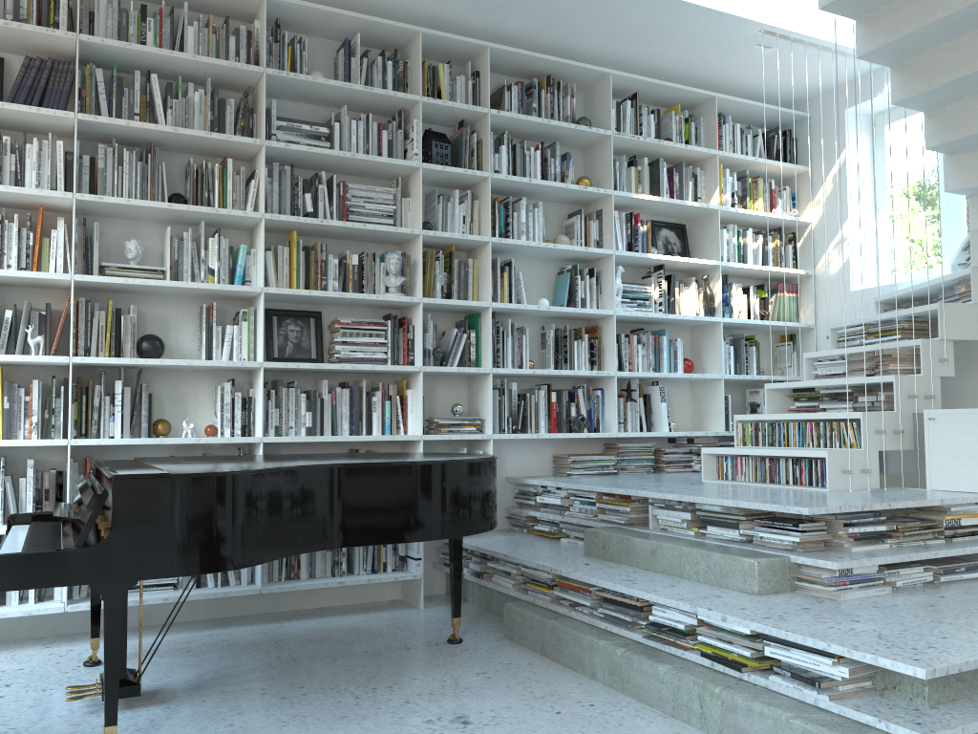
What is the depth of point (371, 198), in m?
4.64
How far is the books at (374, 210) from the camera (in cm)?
464.8
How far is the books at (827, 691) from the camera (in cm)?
248.4
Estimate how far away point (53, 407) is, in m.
3.88
